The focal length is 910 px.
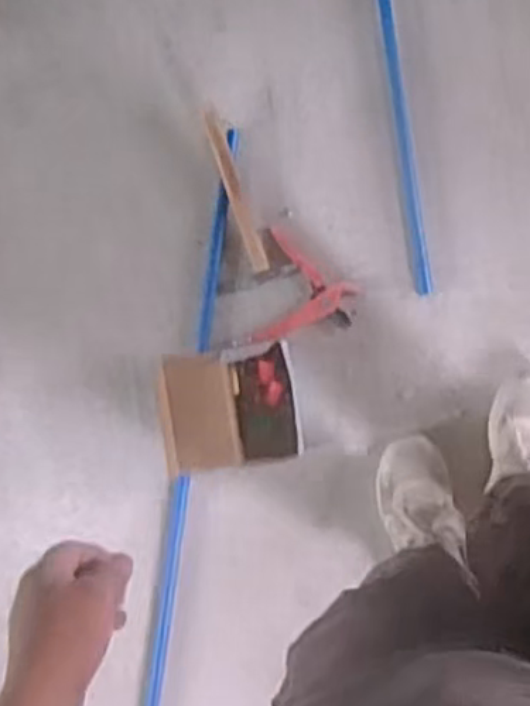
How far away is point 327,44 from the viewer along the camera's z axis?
4.775 ft

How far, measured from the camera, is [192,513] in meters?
1.49

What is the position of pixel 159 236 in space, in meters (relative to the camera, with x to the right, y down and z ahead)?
(-0.179, -0.198, 1.524)

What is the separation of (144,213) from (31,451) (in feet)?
1.45

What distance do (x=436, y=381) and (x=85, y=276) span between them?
0.61 m

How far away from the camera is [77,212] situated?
5.039ft

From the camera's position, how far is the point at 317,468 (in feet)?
4.80

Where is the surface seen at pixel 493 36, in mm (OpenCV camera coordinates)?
(362, -502, 1390)

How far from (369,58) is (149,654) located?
3.388 feet

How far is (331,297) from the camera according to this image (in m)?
1.44

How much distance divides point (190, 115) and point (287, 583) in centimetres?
78.7

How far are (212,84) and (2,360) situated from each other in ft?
1.92

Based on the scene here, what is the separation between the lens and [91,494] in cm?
153.5

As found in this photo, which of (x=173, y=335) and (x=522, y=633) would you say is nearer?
(x=522, y=633)

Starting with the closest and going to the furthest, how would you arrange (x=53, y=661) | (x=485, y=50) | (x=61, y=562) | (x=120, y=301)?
1. (x=53, y=661)
2. (x=61, y=562)
3. (x=485, y=50)
4. (x=120, y=301)

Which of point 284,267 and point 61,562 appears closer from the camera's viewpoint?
point 61,562

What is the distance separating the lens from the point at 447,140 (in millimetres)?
1400

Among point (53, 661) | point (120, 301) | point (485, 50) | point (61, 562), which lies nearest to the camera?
point (53, 661)

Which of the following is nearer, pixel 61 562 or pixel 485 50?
pixel 61 562

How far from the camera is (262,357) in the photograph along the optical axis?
141.4 cm

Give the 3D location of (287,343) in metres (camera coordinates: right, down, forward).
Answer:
(0.036, -0.016, 1.442)

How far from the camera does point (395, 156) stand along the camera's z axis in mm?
1413

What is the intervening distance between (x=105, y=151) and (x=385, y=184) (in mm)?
480
